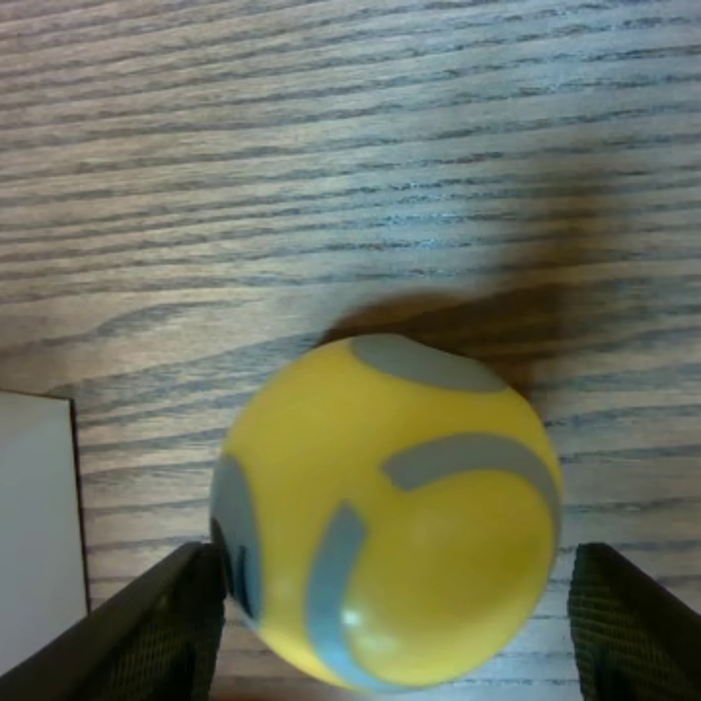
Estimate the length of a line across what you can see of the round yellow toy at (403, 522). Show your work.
True size ≈ 5.5 cm
Edges: (220, 459), (547, 572)
Size in pixels = √((547 − 220)² + (572 − 459)²) = 346 px
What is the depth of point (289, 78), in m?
0.124
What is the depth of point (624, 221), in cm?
11.9
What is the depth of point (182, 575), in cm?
8.1
